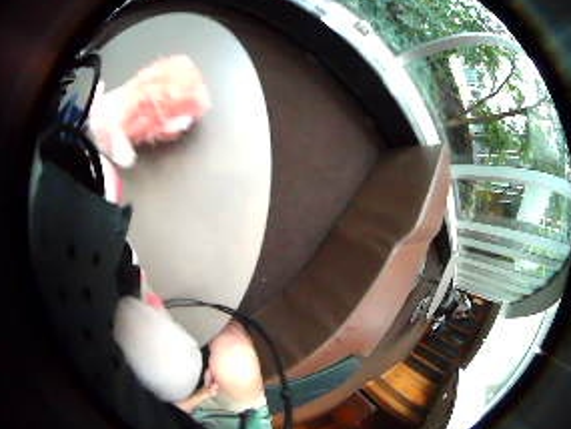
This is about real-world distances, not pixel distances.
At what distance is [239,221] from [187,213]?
0.279 ft

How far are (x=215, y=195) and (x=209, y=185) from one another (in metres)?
0.02

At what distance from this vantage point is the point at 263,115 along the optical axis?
0.22 m

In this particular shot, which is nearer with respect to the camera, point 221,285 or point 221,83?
point 221,83

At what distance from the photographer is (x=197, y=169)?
0.21 m

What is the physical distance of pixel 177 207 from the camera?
0.21 metres

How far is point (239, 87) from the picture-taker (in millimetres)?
194

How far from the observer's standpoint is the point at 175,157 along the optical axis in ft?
0.65

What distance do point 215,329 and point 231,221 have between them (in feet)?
0.81

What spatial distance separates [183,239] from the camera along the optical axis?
0.734 feet

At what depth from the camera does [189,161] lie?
203 mm

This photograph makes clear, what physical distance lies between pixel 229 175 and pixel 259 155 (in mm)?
56

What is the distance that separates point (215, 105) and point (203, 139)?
0.06 m

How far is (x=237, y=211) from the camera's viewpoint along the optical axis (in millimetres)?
236

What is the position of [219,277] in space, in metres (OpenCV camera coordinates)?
(-0.118, 0.112, 0.249)

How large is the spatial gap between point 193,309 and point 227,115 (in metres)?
0.36

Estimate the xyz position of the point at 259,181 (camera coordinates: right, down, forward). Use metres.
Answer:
(-0.042, -0.052, 0.235)

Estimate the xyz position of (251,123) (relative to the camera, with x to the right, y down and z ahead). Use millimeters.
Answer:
(-57, -143, 214)

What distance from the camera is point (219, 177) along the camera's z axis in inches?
8.62
